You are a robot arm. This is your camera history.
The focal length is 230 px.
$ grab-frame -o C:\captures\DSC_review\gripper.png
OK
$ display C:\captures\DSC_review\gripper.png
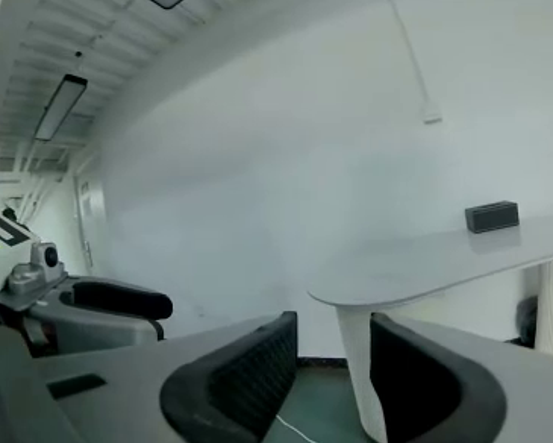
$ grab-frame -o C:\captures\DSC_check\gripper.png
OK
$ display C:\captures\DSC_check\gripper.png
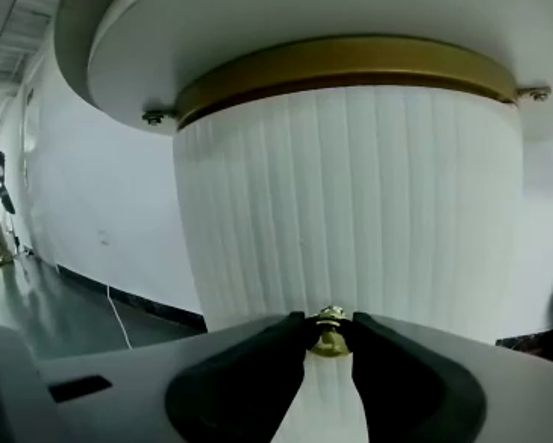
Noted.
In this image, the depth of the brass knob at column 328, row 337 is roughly 4.2 inches.
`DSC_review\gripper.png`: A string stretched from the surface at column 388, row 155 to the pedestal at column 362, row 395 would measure 40.9 inches.
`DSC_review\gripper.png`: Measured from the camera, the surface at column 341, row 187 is 42.8 inches away.
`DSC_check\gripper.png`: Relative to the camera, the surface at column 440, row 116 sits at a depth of 3.2 inches.
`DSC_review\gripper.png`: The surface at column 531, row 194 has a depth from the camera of 25.6 inches.
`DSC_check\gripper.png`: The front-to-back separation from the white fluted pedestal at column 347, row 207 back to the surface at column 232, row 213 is 0.9 inches.
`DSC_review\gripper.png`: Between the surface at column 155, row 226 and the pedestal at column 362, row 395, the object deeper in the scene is the surface at column 155, row 226.
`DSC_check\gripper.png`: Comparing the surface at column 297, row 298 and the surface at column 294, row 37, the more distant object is the surface at column 297, row 298.
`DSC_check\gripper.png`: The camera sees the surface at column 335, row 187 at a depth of 4.0 inches.
